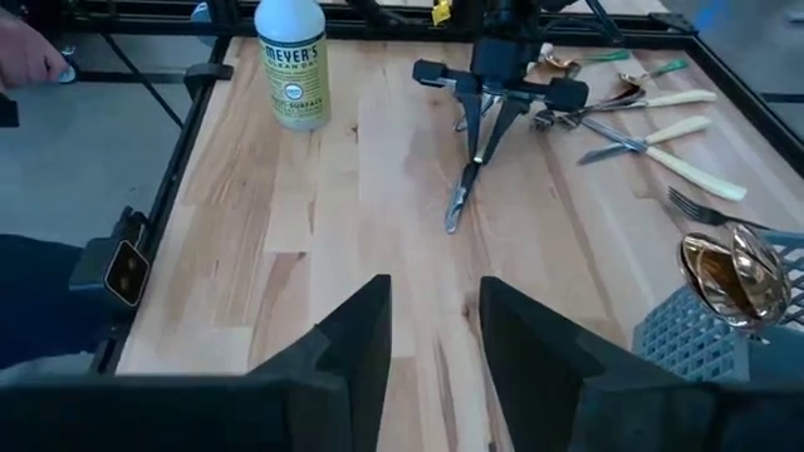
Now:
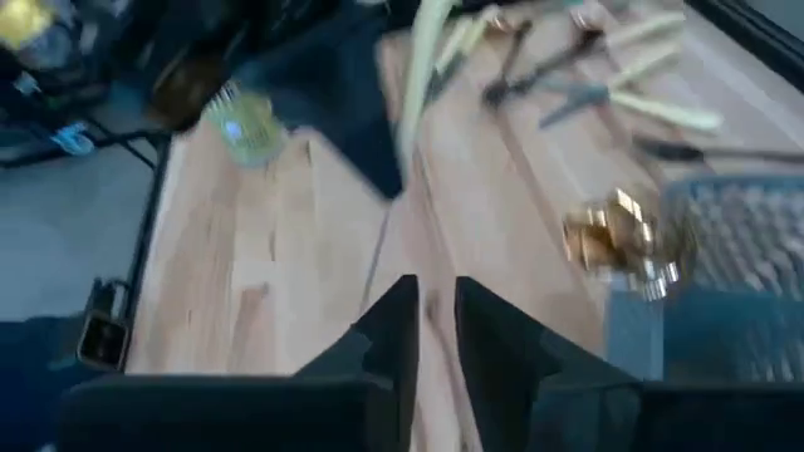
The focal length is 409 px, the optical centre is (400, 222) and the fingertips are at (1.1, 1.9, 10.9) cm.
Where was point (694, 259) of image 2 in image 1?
[784, 304]
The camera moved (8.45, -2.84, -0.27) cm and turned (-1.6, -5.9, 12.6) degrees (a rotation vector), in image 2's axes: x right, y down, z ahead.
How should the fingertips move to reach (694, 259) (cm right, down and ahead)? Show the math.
In image 1: (784, 304)
Lens distortion: small
Corrected for the turn = (784, 304) rotated by (1.6, 5.9, -12.6) degrees = (880, 201)
Shift in x = 880 - 694 = 186 px
Pixels from centre = 880 - 400 = 480 px
Depth = (focal length * move right - pixels from centre * move ahead) / shift = (409 * 8.45 - 480 * (-0.27)) / 186 = (3456.05 - (-129.6)) / 186 = 3585.65 / 186 = 19.3 cm
Right of the camera = (x - centre x) * depth / focal length = (694 - 400) * 19.3 / 409 = 13.9 cm
Down from the camera = (y - centre y) * depth / focal length = (259 - 222) * 19.3 / 409 = 1.7 cm
From the fingertips = (right, down, depth) - fingertips = (13.9, 1.7, 19.3) - (1.1, 1.9, 10.9) = (12.8, -0.2, 8.4) cm
Between the fingers? no
